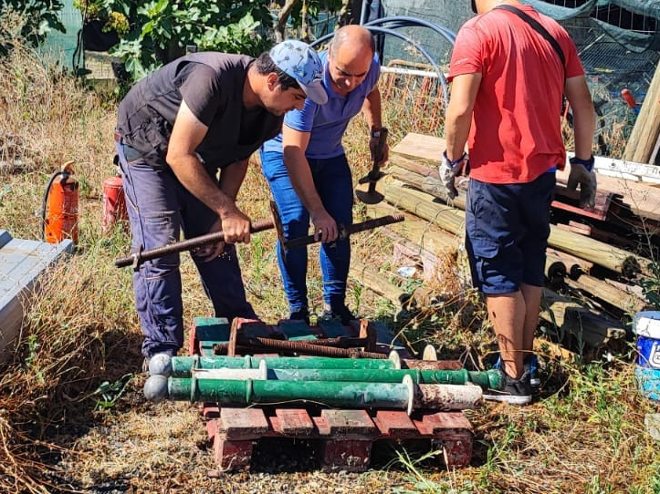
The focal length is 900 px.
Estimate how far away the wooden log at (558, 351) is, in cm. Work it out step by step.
Edge pixels: (533, 342), (577, 362)
Real size ≈ 22.9 cm
Size in the image = √((577 − 533)² + (362 − 342)²) = 48 px
Depth = focal length × real size ÷ size in the image = 900 × 22.9 ÷ 48 = 429.4 cm
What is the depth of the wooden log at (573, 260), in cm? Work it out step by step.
Edge pixels: (546, 254), (589, 271)
Real size ≈ 24.3 cm
Size in the image = √((589 − 546)² + (271 − 254)²) = 46 px
Depth = focal length × real size ÷ size in the image = 900 × 24.3 ÷ 46 = 475.4 cm
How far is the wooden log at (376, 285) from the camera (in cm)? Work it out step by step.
Edge pixels: (350, 269), (408, 303)
Real size ≈ 39.7 cm
Size in the image = √((408 − 350)² + (303 − 269)²) = 67 px
Depth = focal length × real size ÷ size in the image = 900 × 39.7 ÷ 67 = 533.3 cm
